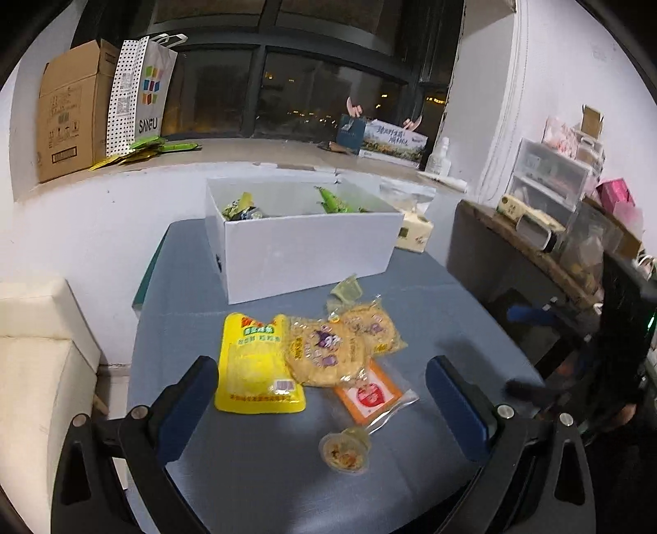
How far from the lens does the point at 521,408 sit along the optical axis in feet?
0.820

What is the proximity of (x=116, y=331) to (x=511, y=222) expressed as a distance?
135.9 centimetres

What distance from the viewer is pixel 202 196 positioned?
47.8 cm

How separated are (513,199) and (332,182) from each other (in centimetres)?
66.9

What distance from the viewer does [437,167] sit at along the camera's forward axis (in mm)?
833

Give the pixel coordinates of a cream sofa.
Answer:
[37, 369]

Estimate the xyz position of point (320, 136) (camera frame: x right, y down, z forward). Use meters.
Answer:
(-0.014, -0.654, 0.979)

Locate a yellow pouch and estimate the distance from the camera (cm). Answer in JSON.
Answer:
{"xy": [256, 365], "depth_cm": 24.0}

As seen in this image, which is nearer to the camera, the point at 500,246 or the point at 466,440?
the point at 466,440

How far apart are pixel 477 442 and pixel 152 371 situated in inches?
11.15

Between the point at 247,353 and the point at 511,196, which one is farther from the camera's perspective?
the point at 511,196

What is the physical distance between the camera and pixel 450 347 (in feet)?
1.080

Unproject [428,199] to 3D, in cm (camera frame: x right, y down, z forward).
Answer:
(23.4, -18.9, 50.9)

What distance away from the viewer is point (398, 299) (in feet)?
1.303

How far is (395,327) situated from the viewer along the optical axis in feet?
1.046

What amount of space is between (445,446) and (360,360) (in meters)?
0.139

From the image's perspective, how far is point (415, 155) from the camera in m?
0.905

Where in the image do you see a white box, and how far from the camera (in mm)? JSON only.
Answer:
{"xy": [304, 242], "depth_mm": 315}

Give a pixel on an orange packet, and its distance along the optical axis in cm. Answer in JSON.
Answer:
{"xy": [367, 394], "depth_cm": 23.1}

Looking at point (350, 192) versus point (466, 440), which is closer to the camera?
point (466, 440)

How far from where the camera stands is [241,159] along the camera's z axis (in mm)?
500

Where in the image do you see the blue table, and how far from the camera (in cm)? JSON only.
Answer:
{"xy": [287, 472], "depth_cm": 17.2}
